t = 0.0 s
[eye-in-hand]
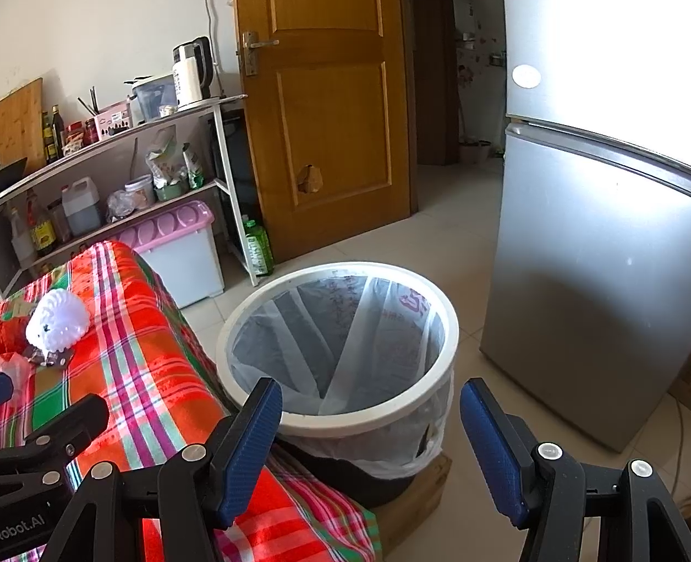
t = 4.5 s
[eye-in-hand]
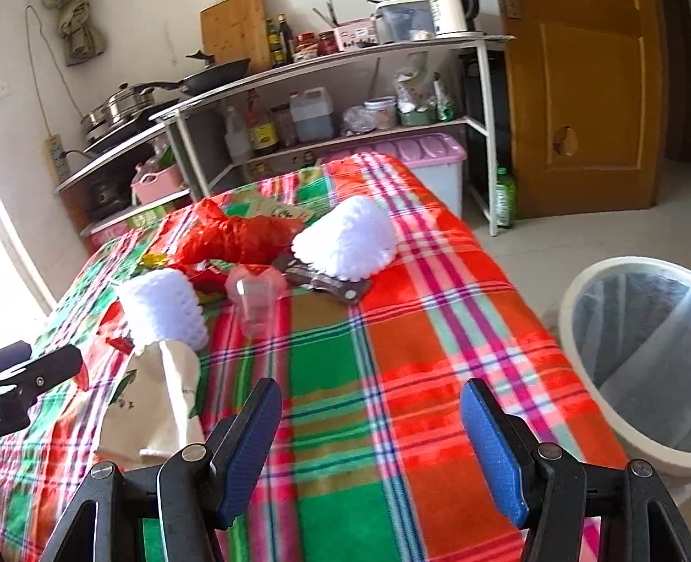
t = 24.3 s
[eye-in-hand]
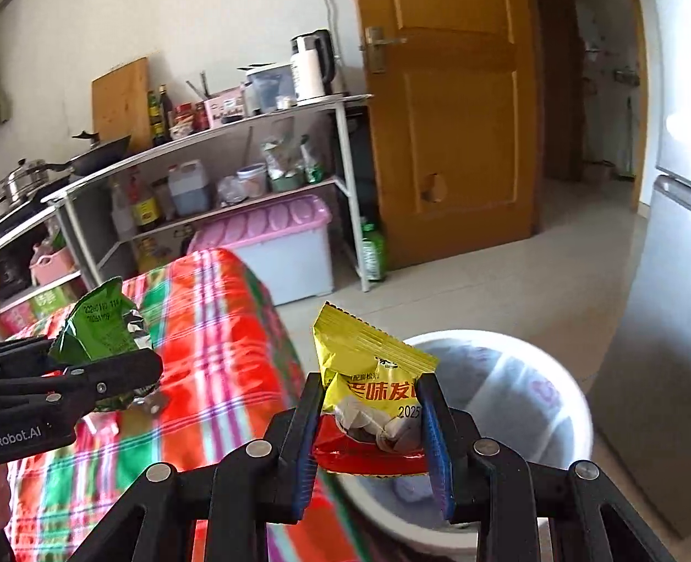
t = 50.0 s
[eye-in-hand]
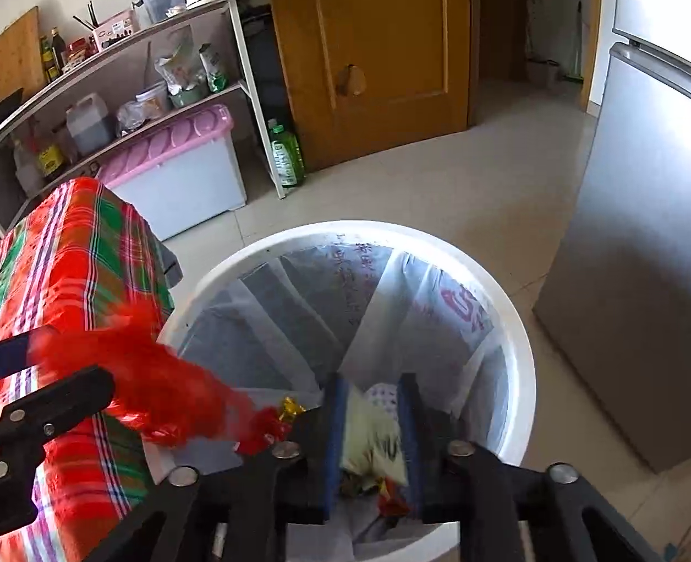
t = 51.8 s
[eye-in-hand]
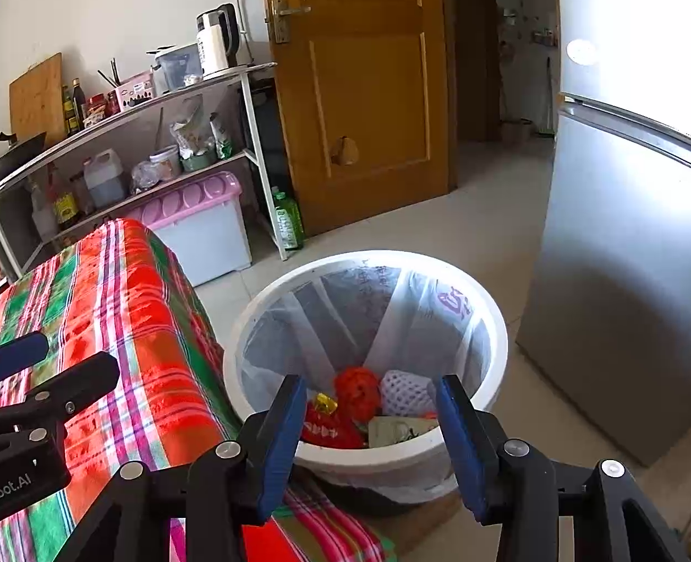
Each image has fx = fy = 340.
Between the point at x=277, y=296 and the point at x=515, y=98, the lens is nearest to the point at x=277, y=296.
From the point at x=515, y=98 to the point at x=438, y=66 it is 73 inches.
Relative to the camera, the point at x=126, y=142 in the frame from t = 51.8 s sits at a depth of 44 inches.
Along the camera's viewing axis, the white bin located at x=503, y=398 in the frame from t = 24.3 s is 14 inches out.
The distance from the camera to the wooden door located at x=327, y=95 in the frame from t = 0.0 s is 49 inches.
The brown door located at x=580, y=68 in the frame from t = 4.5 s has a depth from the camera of 32 inches.
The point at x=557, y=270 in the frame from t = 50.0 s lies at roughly 21 inches from the camera.
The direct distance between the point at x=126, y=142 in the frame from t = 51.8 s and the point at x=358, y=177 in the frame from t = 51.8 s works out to 40 inches.
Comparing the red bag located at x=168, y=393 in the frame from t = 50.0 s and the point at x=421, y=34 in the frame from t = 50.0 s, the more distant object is the point at x=421, y=34 in the frame from t = 50.0 s.
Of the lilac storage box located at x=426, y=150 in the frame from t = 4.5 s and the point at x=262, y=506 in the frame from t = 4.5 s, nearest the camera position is the point at x=262, y=506 in the frame from t = 4.5 s.
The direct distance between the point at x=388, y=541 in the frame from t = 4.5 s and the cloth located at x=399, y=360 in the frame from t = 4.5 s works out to 4 inches.
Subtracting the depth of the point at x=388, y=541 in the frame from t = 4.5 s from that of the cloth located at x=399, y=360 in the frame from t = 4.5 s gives 3 inches.
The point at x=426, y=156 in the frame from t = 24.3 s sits 47 inches from the camera.
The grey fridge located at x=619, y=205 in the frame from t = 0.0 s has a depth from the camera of 15 inches.
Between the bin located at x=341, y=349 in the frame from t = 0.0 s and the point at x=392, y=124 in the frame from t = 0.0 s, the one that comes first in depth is the bin located at x=341, y=349 in the frame from t = 0.0 s.
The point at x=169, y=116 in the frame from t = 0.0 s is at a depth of 34 inches.
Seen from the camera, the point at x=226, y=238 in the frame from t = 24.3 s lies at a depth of 45 inches.
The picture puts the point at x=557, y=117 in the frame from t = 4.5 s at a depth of 37 inches.
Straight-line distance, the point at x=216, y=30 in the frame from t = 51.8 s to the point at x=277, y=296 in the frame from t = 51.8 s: 36 inches.
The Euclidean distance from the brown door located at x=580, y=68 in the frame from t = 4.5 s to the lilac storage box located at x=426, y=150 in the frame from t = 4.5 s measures 27 inches.
